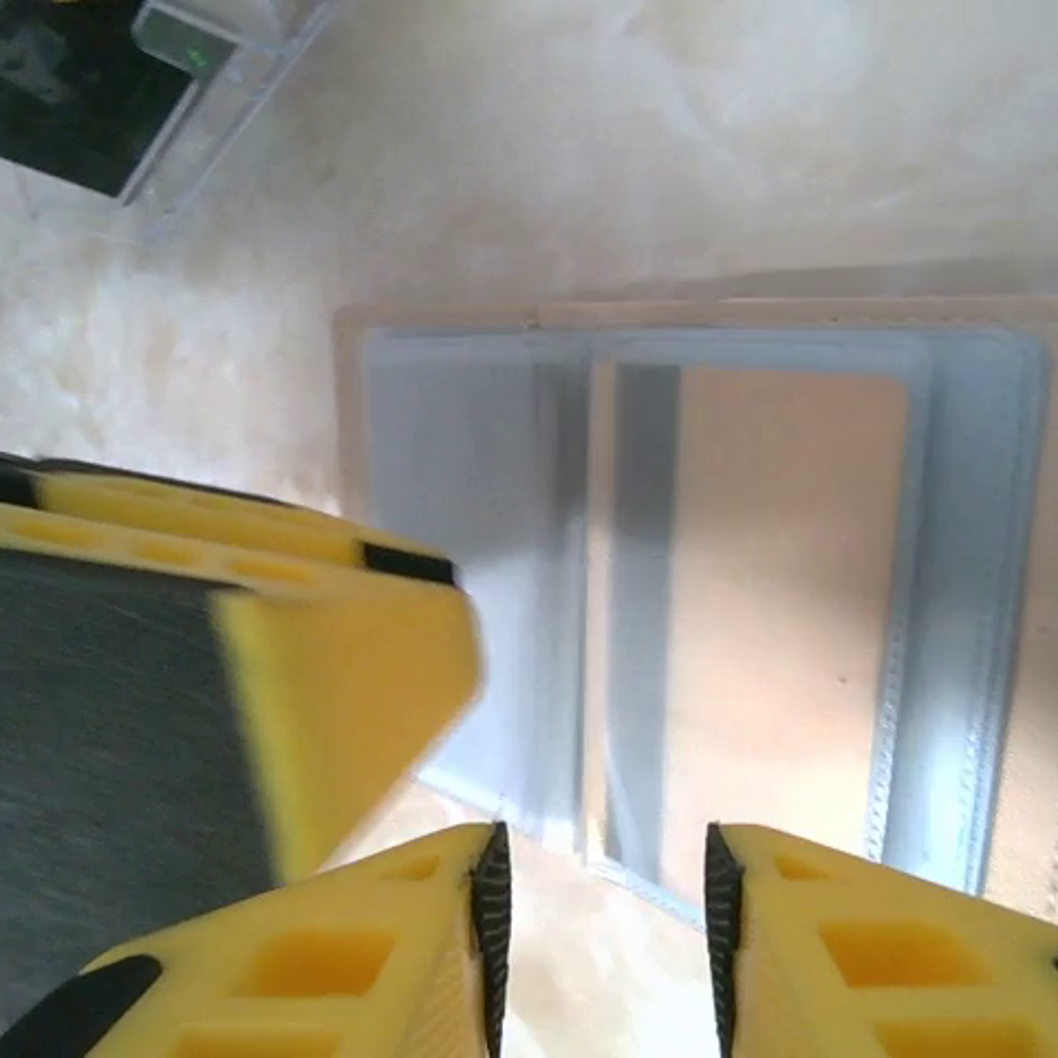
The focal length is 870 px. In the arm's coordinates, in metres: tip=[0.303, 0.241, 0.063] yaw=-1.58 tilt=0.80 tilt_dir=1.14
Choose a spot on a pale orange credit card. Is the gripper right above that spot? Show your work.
Pale orange credit card: at (781, 598)
Spot straight below the gripper: (842, 732)
Offset right in the image ≈ -0.011 m
Offset up in the image ≈ 0.019 m
Image right, in the arm's axes = (cos(yaw), sin(yaw)) = (cos(-1.58), sin(-1.58)) = (-0.009, -1.000)
Image up, in the arm's axes = (-sin(yaw), cos(yaw)) = (1.000, -0.009)
Move = offset right * image right + offset up * image up = -0.011 * (-0.009, -1.000) + 0.019 * (1.000, -0.009) = (0.019, 0.011) m
Target = tip + move = (0.303, 0.241) + (0.019, 0.011) = (0.322, 0.252) m
Length of the move = sqrt(0.019^2 + 0.011^2) = 0.022 m
Lined up (within 0.02 m)? 0.022 >= 0.02, so no
